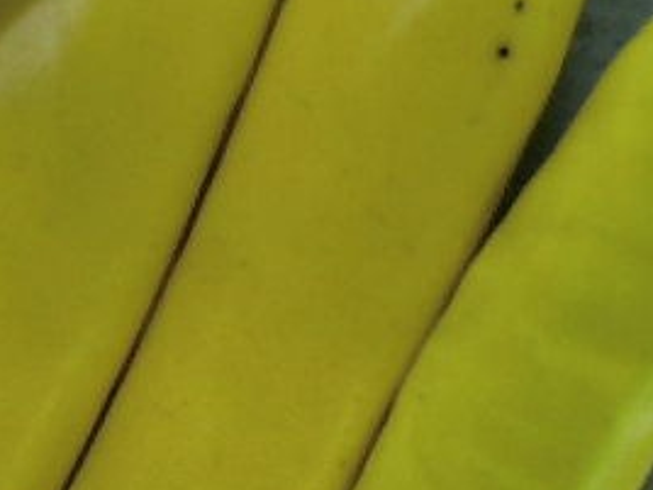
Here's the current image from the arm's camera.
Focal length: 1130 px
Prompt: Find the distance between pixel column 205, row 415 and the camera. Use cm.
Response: 14.6

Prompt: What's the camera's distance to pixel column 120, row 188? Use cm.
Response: 14.2

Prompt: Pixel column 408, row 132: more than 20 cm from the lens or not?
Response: no

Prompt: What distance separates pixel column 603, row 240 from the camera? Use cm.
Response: 13.3

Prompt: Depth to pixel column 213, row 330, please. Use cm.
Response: 14.6

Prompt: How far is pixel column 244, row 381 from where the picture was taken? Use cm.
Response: 14.5

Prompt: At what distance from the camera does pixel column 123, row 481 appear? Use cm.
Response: 14.9

